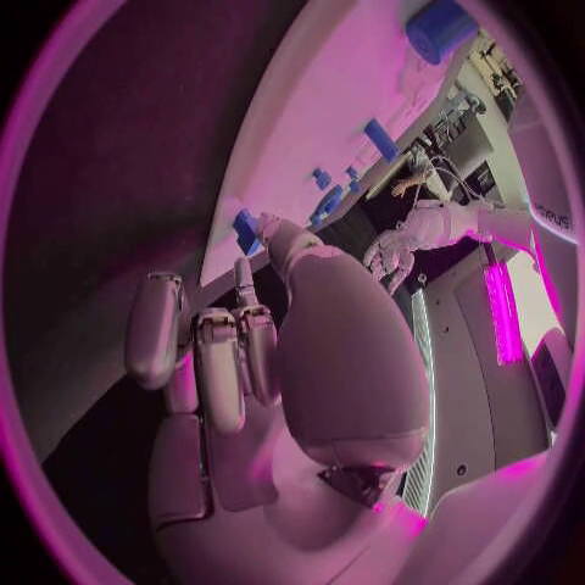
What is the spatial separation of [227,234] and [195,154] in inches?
3.03

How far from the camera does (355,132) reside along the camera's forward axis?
11.8cm

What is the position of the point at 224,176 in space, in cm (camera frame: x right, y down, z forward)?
(-4.0, -6.0, 9.2)

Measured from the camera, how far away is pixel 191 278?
16.0 centimetres

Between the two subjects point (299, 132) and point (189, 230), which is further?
point (189, 230)

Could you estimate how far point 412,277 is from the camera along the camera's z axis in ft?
8.310

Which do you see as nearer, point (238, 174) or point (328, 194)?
point (238, 174)

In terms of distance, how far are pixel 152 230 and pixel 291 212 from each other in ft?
0.577

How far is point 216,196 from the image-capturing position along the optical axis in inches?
4.07

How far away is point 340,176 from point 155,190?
0.260 m

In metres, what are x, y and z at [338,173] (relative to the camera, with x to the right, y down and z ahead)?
(0.077, -0.144, 0.219)

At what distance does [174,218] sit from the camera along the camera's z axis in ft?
0.288

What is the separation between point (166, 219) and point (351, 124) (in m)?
0.150

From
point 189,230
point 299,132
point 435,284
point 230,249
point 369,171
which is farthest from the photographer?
point 435,284

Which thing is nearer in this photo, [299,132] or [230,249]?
[299,132]

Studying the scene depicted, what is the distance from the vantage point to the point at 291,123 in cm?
7.0

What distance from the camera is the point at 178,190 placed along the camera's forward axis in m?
0.075

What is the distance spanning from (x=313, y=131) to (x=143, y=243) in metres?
0.122

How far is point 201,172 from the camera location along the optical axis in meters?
0.079

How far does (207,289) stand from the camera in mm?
216

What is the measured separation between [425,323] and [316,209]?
252.8cm

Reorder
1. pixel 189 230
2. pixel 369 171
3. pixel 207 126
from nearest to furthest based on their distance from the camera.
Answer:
pixel 207 126
pixel 189 230
pixel 369 171

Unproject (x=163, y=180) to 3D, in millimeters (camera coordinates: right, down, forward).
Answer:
(-63, -46, 64)
